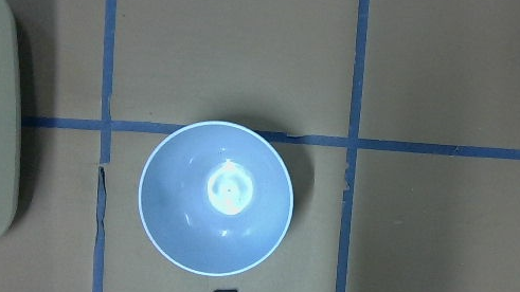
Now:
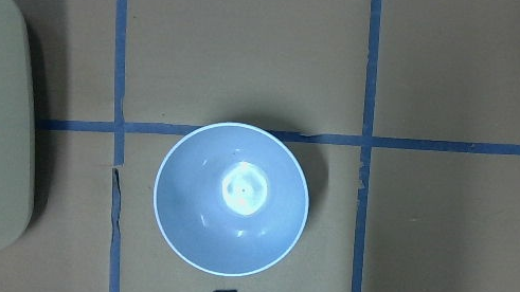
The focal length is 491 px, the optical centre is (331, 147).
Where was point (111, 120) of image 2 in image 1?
[98, 118]
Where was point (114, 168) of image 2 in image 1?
[100, 166]
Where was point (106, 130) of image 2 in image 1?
[93, 128]
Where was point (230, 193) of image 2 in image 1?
[215, 192]
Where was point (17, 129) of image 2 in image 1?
[3, 125]
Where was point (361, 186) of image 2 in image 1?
[347, 188]
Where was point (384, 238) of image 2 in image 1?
[369, 240]
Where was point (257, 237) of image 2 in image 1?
[242, 237]
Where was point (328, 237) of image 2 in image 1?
[313, 238]
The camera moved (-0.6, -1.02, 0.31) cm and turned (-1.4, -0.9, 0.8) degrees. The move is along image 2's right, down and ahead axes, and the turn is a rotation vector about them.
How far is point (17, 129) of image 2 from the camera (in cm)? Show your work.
Same point in image 1: (3, 125)
Lens distortion: small
Corrected for the turn = (3, 125) rotated by (1.4, 0.9, -0.8) degrees = (13, 118)
Disparity in y = 118 − 129 = -11 px
Pixels from centre = 118 − 147 = -29 px
Depth = (focal length × move down − pixels from centre × move ahead) ÷ disparity = (491 × (-1.02) − (-29) × 0.31) ÷ (-11) = (-500.82 − (-8.99)) ÷ (-11) = -491.83 ÷ (-11) = 44.7 cm
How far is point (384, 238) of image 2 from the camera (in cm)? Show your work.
Same point in image 1: (369, 240)
Lens distortion: small
Corrected for the turn = (369, 240) rotated by (1.4, 0.9, -0.8) degrees = (378, 227)
Disparity in y = 227 − 238 = -11 px
Pixels from centre = 227 − 147 = 80 px
Depth = (focal length × move down − pixels from centre × move ahead) ÷ disparity = (491 × (-1.02) − 80 × 0.31) ÷ (-11) = (-500.82 − 24.8) ÷ (-11) = -525.62 ÷ (-11) = 47.8 cm
